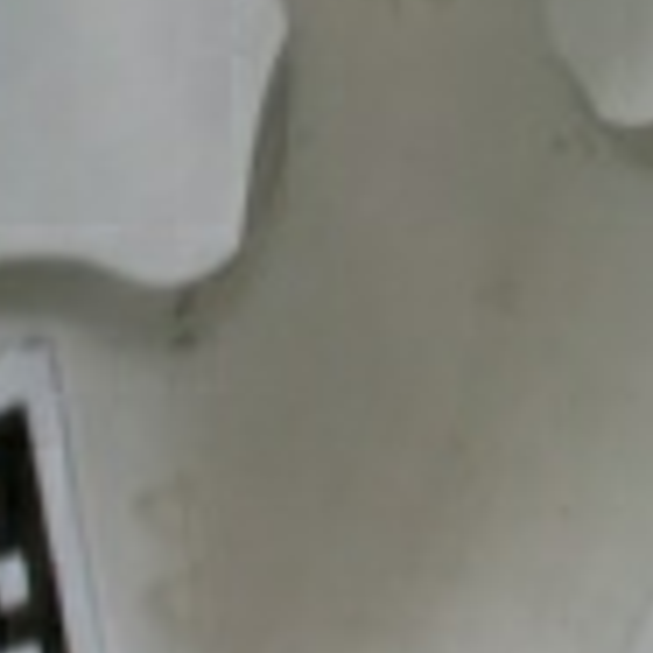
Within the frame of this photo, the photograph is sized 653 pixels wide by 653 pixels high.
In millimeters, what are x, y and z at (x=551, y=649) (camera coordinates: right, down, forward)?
(21, 17, 102)

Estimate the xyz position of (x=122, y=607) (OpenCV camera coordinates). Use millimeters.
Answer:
(-18, 14, 101)

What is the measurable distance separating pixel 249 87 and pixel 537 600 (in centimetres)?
11.5

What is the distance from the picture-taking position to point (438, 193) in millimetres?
96

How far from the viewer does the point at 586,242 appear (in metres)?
0.097

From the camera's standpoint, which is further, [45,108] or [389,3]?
[45,108]

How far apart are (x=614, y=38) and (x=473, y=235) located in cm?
11.8

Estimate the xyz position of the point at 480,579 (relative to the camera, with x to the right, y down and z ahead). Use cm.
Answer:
(1.4, 1.3, 10.1)

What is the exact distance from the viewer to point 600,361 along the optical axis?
98 mm

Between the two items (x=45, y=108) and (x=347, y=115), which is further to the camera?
(x=45, y=108)

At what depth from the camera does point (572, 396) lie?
0.323ft

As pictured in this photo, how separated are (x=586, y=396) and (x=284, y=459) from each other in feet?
0.090

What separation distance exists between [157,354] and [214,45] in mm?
110

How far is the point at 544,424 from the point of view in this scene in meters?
0.099

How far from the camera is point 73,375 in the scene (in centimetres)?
9.8

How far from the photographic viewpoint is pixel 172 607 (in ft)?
0.332

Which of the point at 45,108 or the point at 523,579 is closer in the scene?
the point at 523,579

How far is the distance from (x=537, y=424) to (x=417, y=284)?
13 millimetres

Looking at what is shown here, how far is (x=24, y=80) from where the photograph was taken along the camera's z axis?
0.666 ft

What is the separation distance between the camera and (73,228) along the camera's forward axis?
0.679 feet
